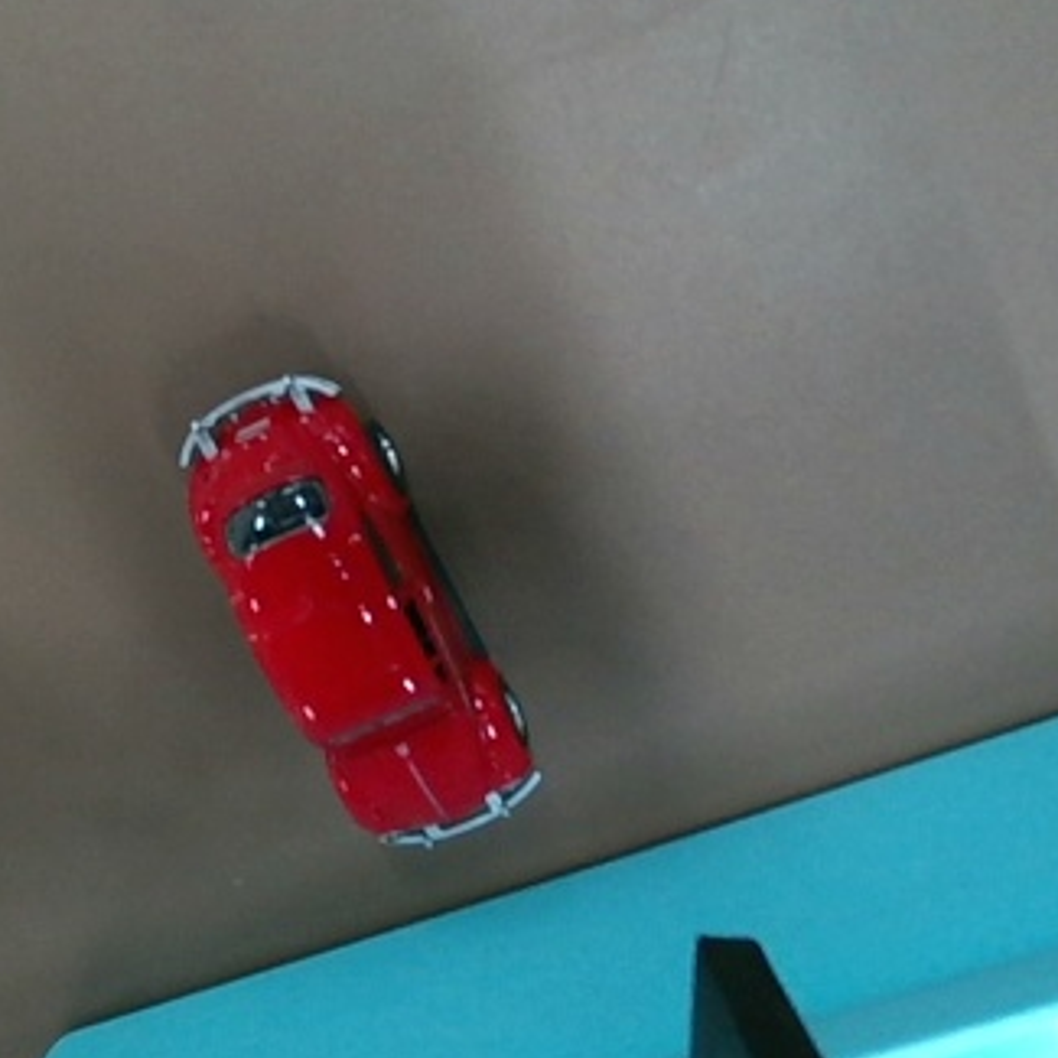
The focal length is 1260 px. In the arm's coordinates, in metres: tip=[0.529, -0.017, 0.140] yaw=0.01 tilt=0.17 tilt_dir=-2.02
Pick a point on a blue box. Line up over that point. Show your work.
Blue box: at (594, 988)
Spot straight below the gripper: (400, 653)
Offset right in the picture ≈ 0.041 m
Offset up in the picture ≈ -0.065 m
Picture right, in the arm's axes = (cos(yaw), sin(yaw)) = (cos(0.01), sin(0.01)) = (1.000, 0.010)
Picture up, in the arm's axes = (-sin(yaw), cos(yaw)) = (-0.010, 1.000)
Move = offset right × picture right + offset up × picture up = 0.041 × (1.000, 0.010) + (-0.065) × (-0.010, 1.000) = (0.042, -0.065) m
Goal = tip + move = (0.529, -0.017) + (0.042, -0.065) = (0.571, -0.082) m
Length of the move = √(0.042² + (-0.065)²) = 0.077 m
Lined up before moving (within 0.02 m)? 0.077 ≥ 0.02, so no
